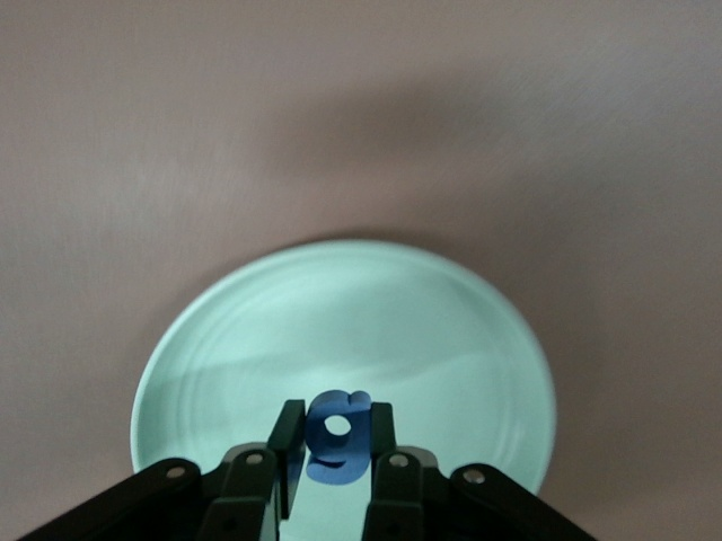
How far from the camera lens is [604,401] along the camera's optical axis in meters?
0.246

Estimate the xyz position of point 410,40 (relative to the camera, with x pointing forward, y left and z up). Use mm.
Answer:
(192, -20, 104)

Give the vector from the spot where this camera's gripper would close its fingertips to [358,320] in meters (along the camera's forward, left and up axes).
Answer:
(0.052, -0.007, 0.040)

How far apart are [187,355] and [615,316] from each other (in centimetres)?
22.0

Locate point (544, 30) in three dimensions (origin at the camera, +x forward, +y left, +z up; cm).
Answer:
(19.6, -8.1, 11.1)

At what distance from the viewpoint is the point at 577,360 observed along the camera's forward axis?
0.782 feet

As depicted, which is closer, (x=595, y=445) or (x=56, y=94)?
(x=56, y=94)

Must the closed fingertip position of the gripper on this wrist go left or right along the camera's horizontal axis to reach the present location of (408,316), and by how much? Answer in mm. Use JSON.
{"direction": "right", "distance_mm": 32}

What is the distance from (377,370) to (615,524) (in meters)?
0.188

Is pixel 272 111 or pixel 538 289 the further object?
pixel 538 289

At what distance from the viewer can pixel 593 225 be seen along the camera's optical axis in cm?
22.0

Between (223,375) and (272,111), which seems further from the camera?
(223,375)

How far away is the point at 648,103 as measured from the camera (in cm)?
20.8

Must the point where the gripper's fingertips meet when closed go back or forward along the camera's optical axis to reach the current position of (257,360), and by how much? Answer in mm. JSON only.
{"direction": "forward", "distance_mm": 52}

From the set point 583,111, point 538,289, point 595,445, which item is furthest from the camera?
point 595,445

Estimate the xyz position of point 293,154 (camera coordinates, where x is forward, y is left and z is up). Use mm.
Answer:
(199, 32, 55)

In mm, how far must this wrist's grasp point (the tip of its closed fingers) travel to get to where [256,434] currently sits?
81

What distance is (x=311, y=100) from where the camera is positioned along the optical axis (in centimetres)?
19.5

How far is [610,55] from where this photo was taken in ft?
0.659

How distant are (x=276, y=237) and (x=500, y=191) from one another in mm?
110

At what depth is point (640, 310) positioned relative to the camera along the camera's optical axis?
0.234m

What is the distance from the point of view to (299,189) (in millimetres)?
203

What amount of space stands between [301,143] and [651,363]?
223 millimetres

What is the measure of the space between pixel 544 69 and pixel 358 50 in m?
0.086

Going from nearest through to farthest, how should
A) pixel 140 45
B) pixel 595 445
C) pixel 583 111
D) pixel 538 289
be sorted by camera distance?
pixel 140 45 → pixel 583 111 → pixel 538 289 → pixel 595 445

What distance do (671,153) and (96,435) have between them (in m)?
0.325

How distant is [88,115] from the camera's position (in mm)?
188
